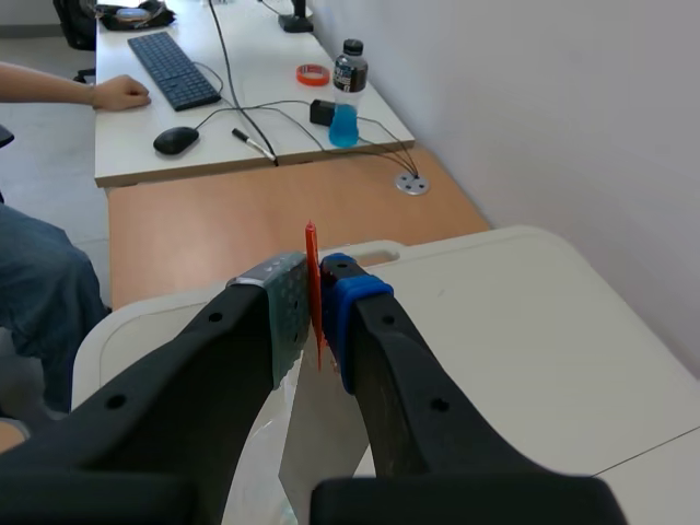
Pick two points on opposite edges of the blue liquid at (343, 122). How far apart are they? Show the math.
Actual span ≈ 8.9 cm
Opposite edges: (343, 105), (343, 147)
Apparent span = 147 − 105 = 42 px
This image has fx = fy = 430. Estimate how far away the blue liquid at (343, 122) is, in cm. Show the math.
Distance from the camera = focal length × actual span ÷ apparent span = 430 × 8.9 ÷ 42 = 91.1 cm
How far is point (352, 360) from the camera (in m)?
0.105
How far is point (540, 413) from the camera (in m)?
0.378
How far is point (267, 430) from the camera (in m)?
0.341
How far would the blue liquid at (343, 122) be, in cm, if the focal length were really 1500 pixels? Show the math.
Distance from the camera = focal length × actual span ÷ apparent span = 1500 × 8.9 ÷ 42 = 317.9 cm
